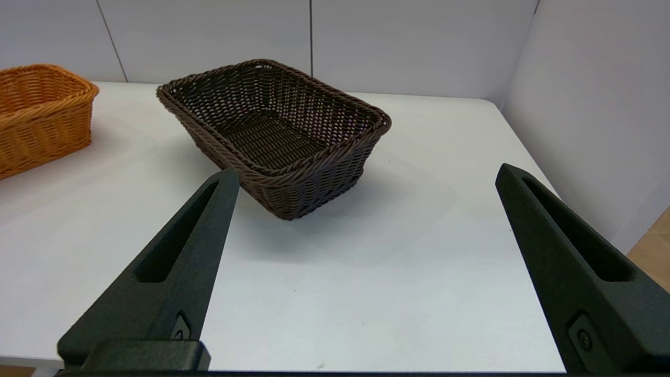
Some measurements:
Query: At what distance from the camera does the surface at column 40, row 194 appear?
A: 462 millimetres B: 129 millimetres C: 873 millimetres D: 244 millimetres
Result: A
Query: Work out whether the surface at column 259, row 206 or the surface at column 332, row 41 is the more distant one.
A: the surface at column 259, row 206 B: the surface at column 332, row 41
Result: B
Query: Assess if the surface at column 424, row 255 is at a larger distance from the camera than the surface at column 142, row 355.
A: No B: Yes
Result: B
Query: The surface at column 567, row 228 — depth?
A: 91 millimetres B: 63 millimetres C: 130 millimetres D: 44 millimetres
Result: A
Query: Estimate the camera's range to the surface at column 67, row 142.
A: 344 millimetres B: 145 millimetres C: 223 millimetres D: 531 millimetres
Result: D
